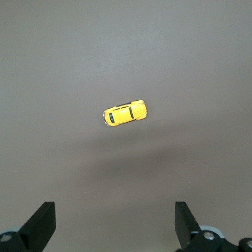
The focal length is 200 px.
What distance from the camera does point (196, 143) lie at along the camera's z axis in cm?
53.5

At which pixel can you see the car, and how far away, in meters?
(125,112), 0.492 meters

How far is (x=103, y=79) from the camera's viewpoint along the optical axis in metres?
0.51

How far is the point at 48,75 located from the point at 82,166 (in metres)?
0.25

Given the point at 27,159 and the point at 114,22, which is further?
the point at 27,159

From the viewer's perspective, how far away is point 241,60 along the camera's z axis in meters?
0.49

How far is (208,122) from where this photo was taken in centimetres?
52.3

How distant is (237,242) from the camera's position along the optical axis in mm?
595

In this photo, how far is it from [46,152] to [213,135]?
44.3cm

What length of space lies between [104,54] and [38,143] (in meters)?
0.28

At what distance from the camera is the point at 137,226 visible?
0.59 metres

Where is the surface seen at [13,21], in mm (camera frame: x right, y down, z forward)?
(-264, -245, 479)

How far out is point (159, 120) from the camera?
0.52 metres

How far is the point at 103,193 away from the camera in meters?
0.57

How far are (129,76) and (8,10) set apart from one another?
0.32 m

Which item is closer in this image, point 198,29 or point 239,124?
point 198,29

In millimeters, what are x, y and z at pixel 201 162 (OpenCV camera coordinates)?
(204, 97, 546)

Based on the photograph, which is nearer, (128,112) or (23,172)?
(128,112)
